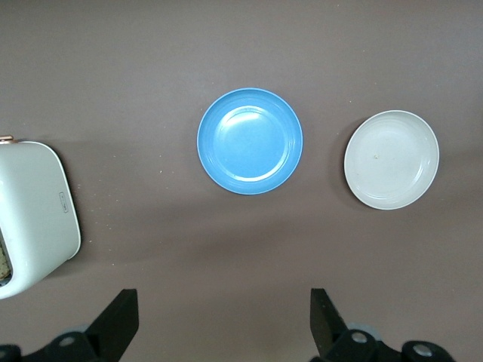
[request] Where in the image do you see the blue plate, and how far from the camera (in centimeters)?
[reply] [250, 142], 56.2 cm
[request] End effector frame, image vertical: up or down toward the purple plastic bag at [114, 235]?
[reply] I don't see a purple plastic bag.
